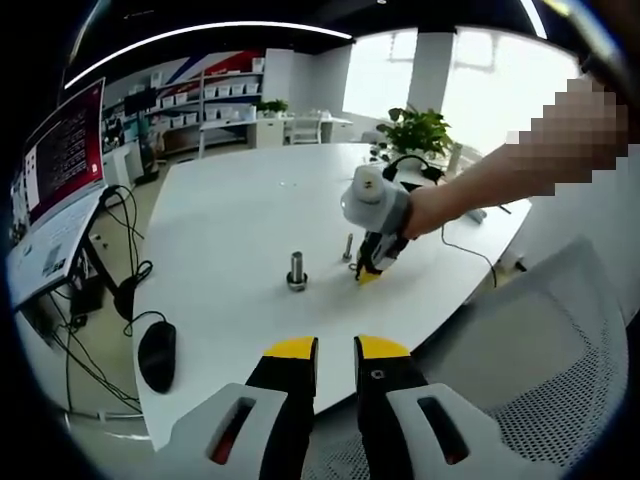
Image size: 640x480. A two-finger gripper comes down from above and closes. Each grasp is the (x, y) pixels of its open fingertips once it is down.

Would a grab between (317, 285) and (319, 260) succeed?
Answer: No

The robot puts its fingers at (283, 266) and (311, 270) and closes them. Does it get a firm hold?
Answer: Yes

